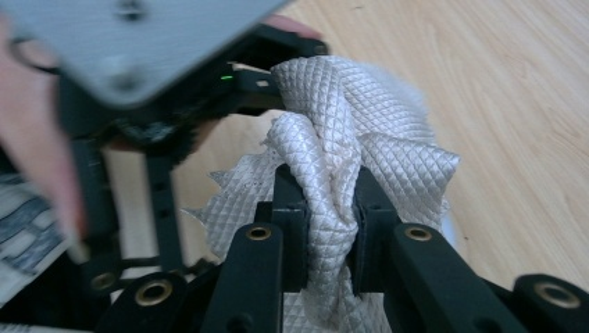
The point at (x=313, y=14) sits 33.2 cm from the camera.
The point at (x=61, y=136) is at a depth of 10.1 cm.
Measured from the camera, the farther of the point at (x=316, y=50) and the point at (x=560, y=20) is the point at (x=560, y=20).
